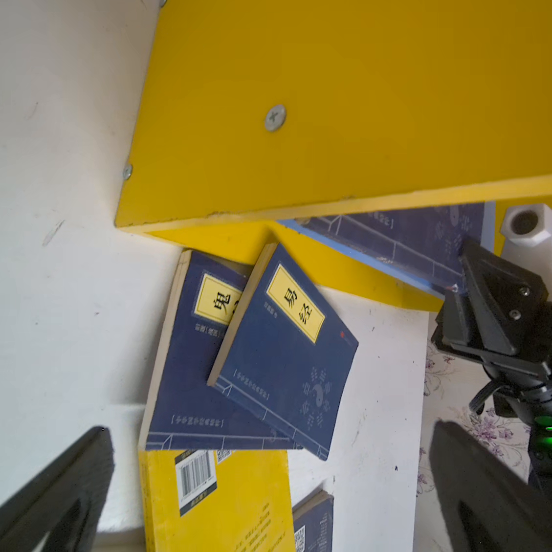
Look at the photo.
Q1. Sweeping your gaze down the frame from its upper edge, which would you notice first, the navy blue book at (x=283, y=363) or the yellow book at (x=214, y=496)?
[a] the yellow book
[b] the navy blue book
A1. b

Q2. To place a caption next to the yellow book at (x=214, y=496) inside the gap between the yellow book at (x=214, y=496) and the gripper, should it sit to the right or left of the yellow book at (x=214, y=496)?
[a] right
[b] left
A2. a

